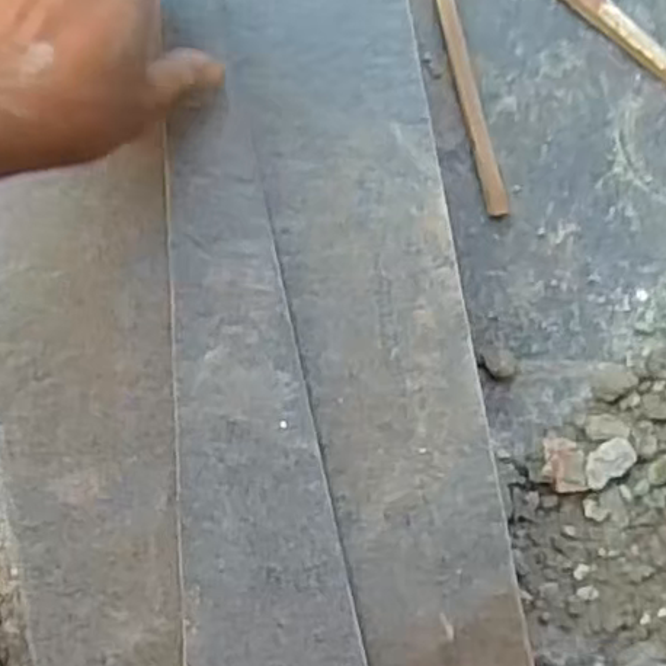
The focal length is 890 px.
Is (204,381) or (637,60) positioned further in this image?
(637,60)

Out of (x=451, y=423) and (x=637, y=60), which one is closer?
(x=451, y=423)

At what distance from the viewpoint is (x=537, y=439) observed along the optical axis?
529mm

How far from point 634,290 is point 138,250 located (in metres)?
0.287

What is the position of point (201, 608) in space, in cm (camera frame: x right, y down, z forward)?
(-6.4, 13.4, 42.5)

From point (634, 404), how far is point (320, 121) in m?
0.244

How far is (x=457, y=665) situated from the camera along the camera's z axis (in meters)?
0.444

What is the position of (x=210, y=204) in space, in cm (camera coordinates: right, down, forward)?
(-6.0, -6.2, 42.7)

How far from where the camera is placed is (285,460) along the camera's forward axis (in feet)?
1.404

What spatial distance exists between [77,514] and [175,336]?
102 mm

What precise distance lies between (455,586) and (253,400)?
5.32 inches

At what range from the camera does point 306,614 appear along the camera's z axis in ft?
1.412

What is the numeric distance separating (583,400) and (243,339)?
216mm

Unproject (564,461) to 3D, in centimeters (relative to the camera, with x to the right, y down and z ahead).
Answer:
(12.8, 7.2, 51.3)

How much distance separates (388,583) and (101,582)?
14.3 cm

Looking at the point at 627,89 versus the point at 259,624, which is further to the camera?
the point at 627,89

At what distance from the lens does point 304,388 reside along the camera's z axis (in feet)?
1.418

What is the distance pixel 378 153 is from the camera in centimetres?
43.9

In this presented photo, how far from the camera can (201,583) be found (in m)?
0.425

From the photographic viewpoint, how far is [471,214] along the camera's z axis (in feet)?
1.720

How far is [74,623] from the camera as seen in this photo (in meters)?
0.432
